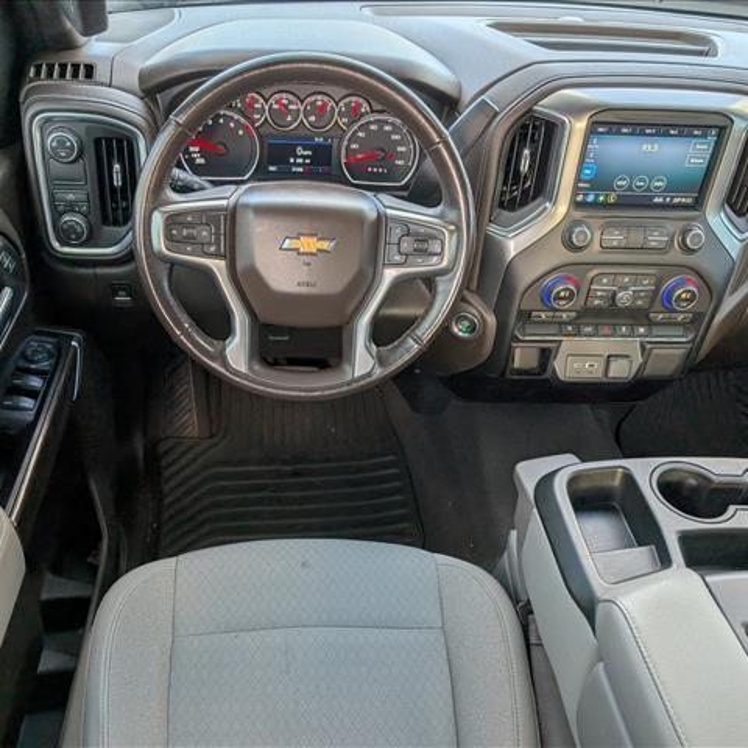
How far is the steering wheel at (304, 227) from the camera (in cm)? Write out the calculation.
Edges: (304, 54), (304, 400)
True size ~ 39.8 cm
Size in pixels = 400 - 54 = 346 px
Focal length ~ 690 px
Distance = focal length * true size / size in pixels = 690 * 39.8 / 346 = 79.4 cm
